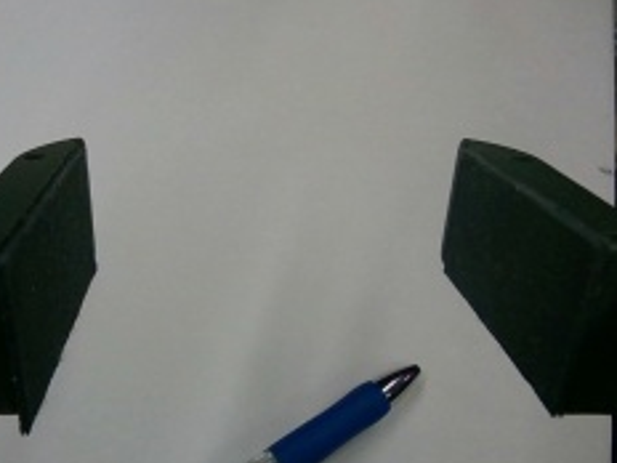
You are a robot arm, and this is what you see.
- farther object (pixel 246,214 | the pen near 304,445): pixel 246,214
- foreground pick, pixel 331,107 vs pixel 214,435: pixel 214,435
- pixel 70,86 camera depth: 263 millimetres
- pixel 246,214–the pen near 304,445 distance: 93 millimetres
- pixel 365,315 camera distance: 212 millimetres
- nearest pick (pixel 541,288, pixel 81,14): pixel 541,288
